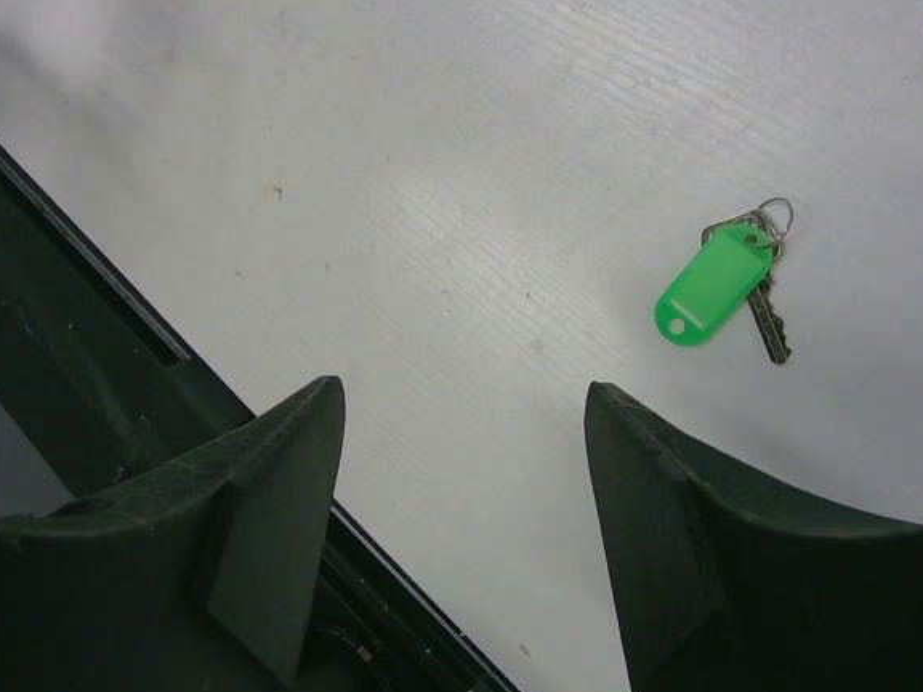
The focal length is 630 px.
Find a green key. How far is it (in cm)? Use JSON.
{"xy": [729, 263], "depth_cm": 21.5}
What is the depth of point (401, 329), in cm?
28.3
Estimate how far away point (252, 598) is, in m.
0.090
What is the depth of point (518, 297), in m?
0.256
